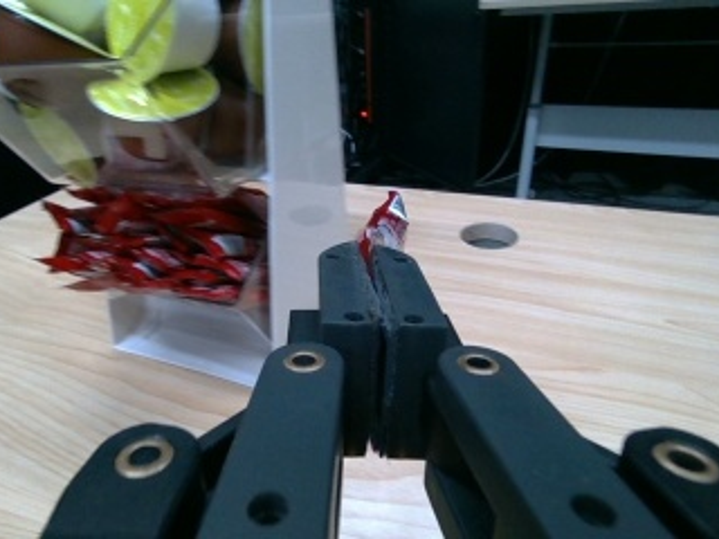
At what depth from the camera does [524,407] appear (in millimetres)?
65

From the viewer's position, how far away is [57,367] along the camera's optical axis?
32.9cm

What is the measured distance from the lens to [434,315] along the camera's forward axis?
8.3 cm

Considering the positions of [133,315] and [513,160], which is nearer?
[133,315]

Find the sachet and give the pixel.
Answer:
[385, 227]

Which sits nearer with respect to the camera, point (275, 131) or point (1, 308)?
point (275, 131)

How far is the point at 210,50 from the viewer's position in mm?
212

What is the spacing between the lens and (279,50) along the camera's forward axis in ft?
0.795

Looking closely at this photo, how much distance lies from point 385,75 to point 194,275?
1638mm

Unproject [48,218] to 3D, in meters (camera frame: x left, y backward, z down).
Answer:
(0.367, -0.548, -0.060)

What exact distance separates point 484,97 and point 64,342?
1.446 m

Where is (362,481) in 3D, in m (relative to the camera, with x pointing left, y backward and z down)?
(-0.001, -0.245, 0.106)

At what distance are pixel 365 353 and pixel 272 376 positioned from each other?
0.018 metres

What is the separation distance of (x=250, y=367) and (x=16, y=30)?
0.714 ft

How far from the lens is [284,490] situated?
0.049m

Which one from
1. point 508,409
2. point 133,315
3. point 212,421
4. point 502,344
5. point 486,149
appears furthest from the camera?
point 486,149

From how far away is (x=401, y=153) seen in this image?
1819 mm

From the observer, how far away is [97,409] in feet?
0.962
